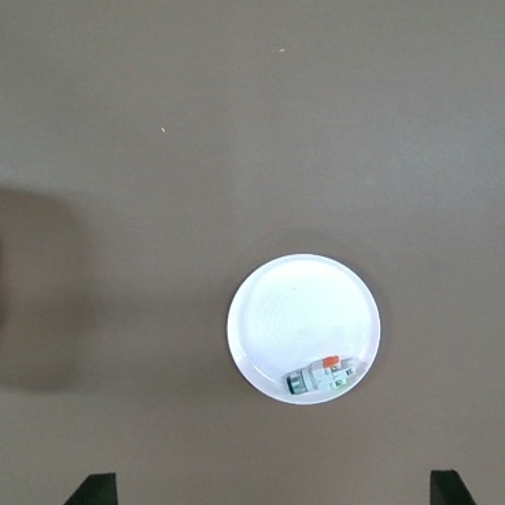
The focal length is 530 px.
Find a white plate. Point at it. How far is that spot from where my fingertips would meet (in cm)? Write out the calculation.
Where the fingertips would meet: pixel (274, 482), depth ≈ 16.4 cm
White plate: pixel (301, 310), depth ≈ 65.2 cm
Ahead = object depth - fingertip depth = 65.2 - 16.4 = 48.8 cm
Right of the fingertips ≈ 0.1 cm
Down from the fingertips ≈ -3.3 cm
Straight-line distance = √(ahead² + right² + down²) = √(48.8² + 0.1² + (-3.3)²) = 48.9 cm
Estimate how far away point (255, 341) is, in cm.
65.5
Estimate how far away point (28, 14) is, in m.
0.62
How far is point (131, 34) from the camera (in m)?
0.62
